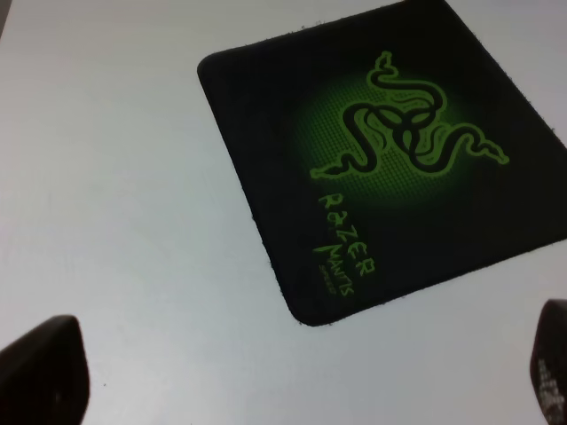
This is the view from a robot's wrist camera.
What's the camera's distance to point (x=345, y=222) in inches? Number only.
15.9
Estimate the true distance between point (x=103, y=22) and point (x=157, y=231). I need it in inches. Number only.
10.0
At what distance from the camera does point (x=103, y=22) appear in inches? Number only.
21.3
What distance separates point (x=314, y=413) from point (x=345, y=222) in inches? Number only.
5.5
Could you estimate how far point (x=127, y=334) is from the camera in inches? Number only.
4.3
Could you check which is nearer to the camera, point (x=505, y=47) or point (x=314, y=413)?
point (x=314, y=413)
